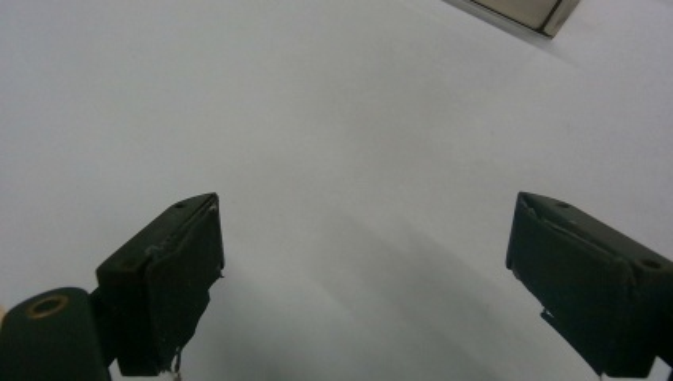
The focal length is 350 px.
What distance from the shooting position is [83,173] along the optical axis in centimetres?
15.4

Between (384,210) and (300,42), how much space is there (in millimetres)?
98

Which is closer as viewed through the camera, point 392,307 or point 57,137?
point 392,307

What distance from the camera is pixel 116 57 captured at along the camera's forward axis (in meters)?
0.177

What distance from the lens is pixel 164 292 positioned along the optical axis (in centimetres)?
6.6

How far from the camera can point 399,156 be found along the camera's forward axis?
149 millimetres

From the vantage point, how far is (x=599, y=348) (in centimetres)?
6.6

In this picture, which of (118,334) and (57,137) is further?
(57,137)

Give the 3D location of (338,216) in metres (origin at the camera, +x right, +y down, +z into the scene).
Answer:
(0.002, 0.010, 0.141)

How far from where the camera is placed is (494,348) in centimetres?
12.0

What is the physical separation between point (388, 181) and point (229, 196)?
2.65 inches

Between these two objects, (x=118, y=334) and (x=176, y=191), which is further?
(x=176, y=191)

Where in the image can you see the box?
(524, 13)

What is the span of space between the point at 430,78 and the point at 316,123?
5.8cm

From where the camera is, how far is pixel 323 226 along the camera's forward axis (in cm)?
13.9

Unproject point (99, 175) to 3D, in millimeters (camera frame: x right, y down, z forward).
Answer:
(-106, -7, 153)

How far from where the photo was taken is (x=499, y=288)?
0.418 feet
